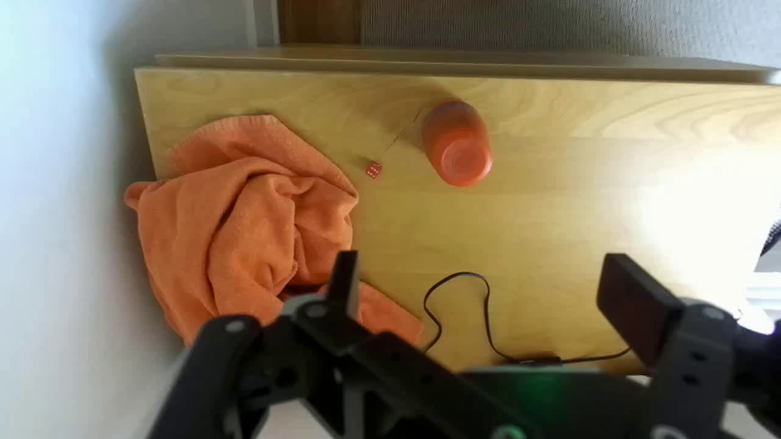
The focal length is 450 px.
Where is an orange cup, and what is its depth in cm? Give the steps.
Pixel: (456, 144)
Endpoints: (427, 155), (487, 133)
Span in the image = √((487 − 427)² + (155 − 133)²) = 64 px
True span ≈ 6.4 cm
Distance = focal length × true span / span in the image = 450 × 6.4 / 64 = 45.0 cm
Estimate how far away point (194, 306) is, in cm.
54.6
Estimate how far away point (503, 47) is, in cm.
123.3
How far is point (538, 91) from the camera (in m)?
0.53
